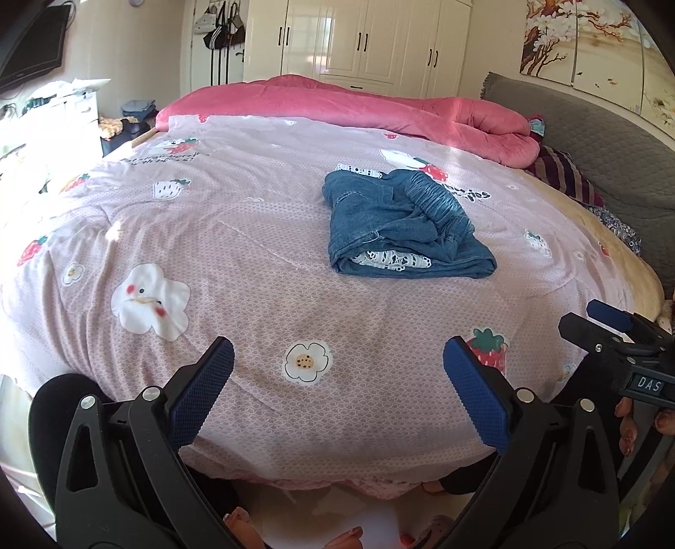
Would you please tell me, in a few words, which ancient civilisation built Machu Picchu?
The Inca civilisation
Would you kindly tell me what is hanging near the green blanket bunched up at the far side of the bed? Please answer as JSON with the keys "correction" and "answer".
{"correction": "The bunched-up blanket is pink, not green.", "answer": "Bags are hanging beyond it, to the left of the white cabinets."}
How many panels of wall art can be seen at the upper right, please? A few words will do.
Three panels
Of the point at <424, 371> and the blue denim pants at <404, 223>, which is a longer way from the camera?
blue denim pants at <404, 223>
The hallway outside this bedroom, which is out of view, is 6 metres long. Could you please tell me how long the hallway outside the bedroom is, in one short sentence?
The hallway is 6 metres long.
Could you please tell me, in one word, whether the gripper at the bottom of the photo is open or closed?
Open
